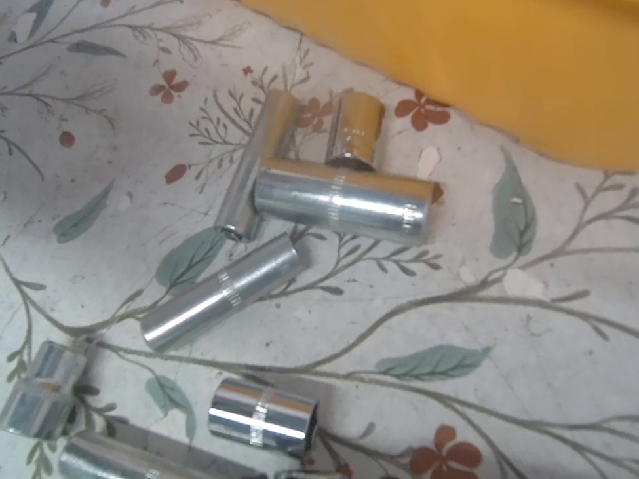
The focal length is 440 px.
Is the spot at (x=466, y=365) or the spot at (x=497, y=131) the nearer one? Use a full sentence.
Of the spot at (x=466, y=365) and the spot at (x=497, y=131), the one in front from the camera's view is the spot at (x=466, y=365).
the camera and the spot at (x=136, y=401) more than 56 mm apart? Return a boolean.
true
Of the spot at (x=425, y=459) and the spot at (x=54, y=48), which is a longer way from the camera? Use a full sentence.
In terms of distance to the camera, between the spot at (x=425, y=459) and the spot at (x=54, y=48) the larger belongs to the spot at (x=54, y=48).
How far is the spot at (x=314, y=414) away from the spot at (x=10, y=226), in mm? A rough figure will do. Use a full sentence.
The spot at (x=314, y=414) and the spot at (x=10, y=226) are 127 mm apart.
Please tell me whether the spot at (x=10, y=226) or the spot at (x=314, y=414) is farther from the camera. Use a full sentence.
Between the spot at (x=10, y=226) and the spot at (x=314, y=414), the object deeper in the scene is the spot at (x=10, y=226).
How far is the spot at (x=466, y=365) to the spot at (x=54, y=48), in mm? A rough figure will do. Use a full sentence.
The spot at (x=466, y=365) and the spot at (x=54, y=48) sit about 198 mm from each other.
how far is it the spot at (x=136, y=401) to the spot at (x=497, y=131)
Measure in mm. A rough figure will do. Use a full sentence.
A string stretched from the spot at (x=136, y=401) to the spot at (x=497, y=131) would measure 131 mm.
